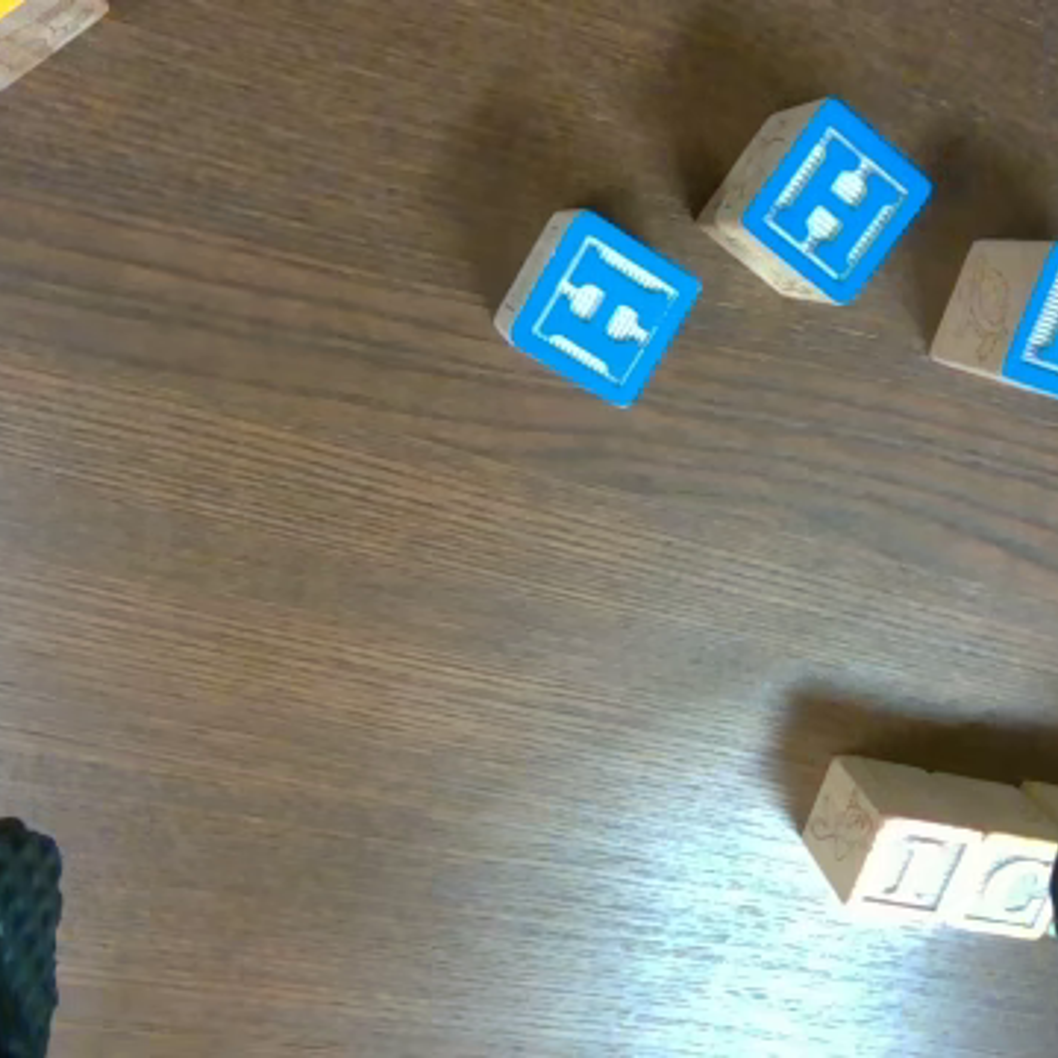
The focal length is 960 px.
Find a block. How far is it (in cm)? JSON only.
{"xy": [815, 204], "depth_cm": 19.2}
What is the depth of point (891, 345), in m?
0.235
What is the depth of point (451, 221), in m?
0.215
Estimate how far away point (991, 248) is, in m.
0.221
